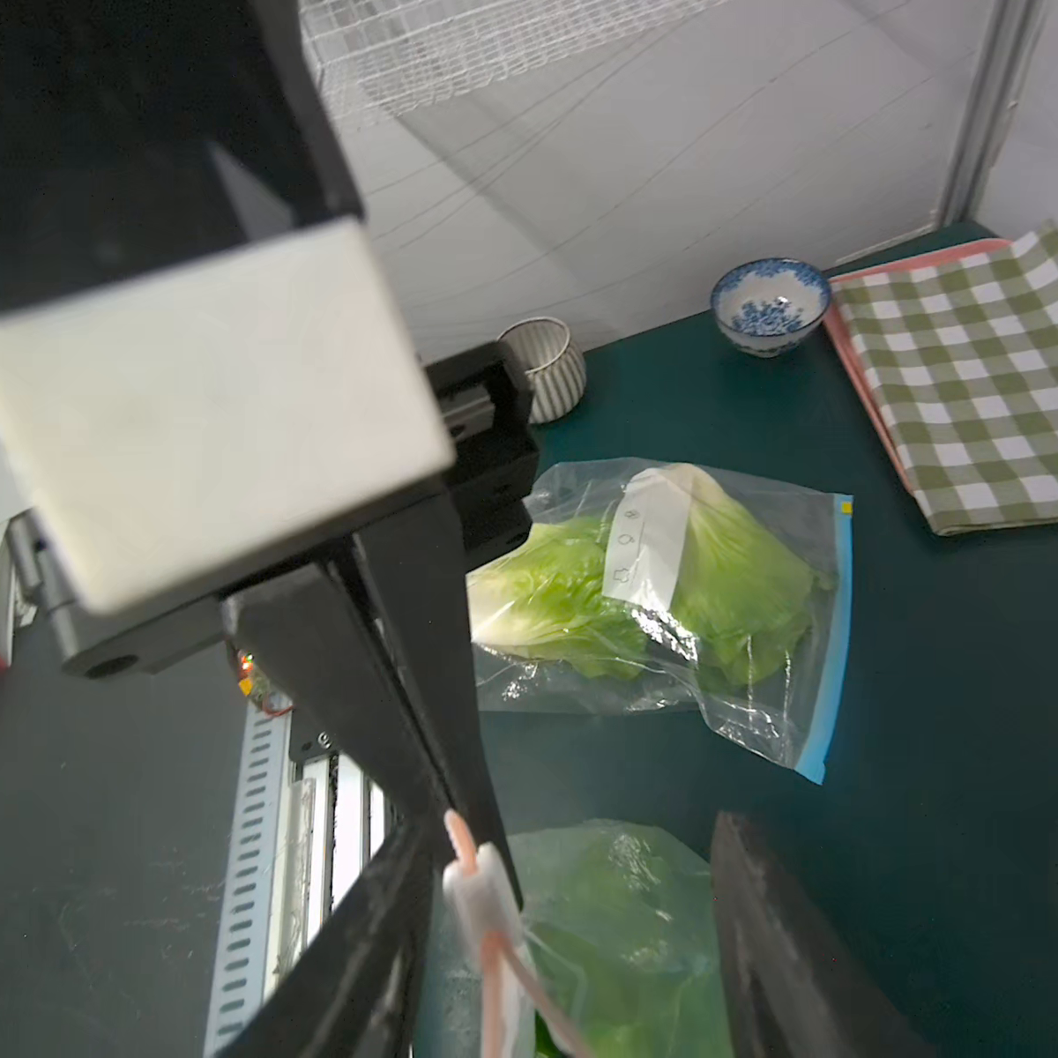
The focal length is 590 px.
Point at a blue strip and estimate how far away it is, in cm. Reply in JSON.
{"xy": [831, 685], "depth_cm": 45.4}
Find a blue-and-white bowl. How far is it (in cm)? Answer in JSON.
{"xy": [772, 295], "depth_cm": 65.7}
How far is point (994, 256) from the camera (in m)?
0.660
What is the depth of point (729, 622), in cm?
40.9
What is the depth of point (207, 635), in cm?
11.6
